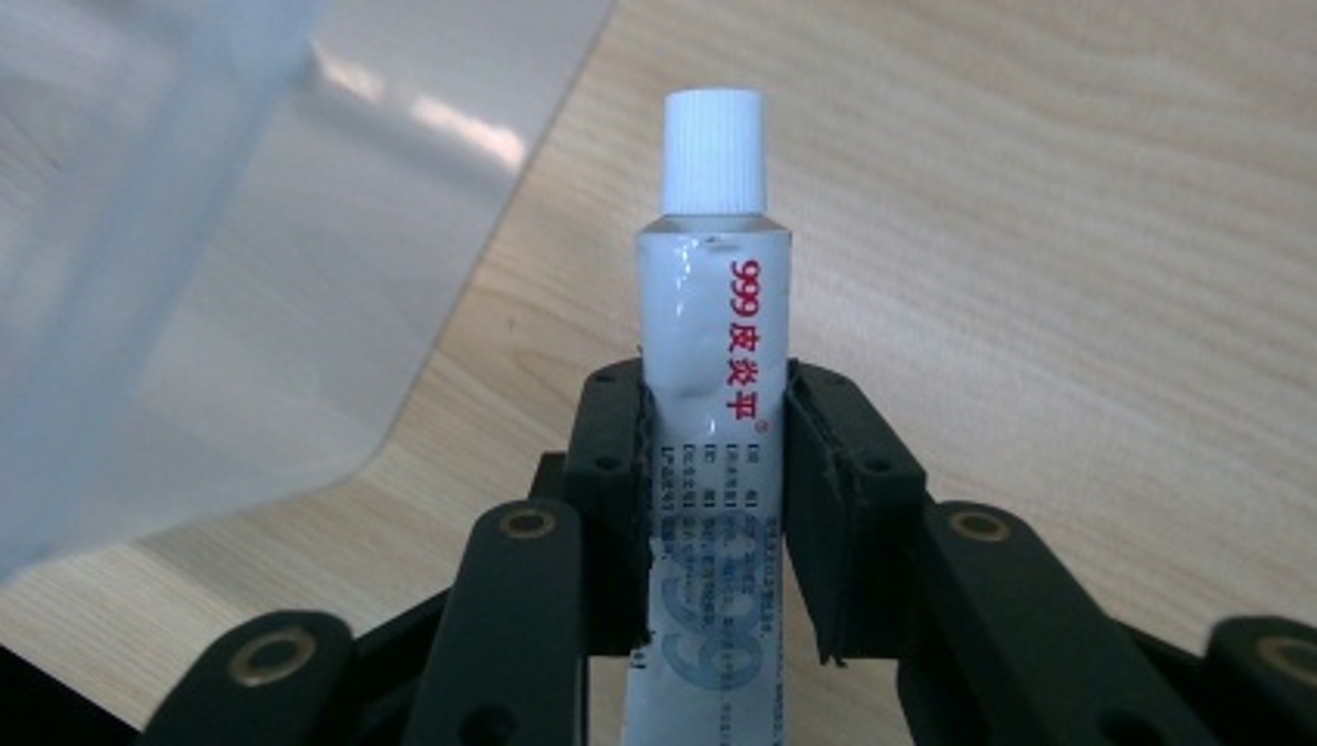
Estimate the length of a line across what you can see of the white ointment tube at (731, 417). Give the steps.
Real span ≈ 1.8 cm
Opposite edges: (651, 416), (782, 418)
Apparent span = √((782 - 651)² + (418 - 416)²) = 131 px
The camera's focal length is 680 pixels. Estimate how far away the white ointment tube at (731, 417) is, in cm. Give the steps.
Distance from the camera = focal length × real span / apparent span = 680 × 1.8 / 131 = 9.3 cm
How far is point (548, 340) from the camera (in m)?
0.17
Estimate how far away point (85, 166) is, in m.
0.18
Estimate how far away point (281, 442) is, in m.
0.18
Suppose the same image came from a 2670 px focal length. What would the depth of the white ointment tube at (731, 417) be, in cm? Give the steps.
Distance from the camera = focal length × real span / apparent span = 2670 × 1.8 / 131 = 36.7 cm
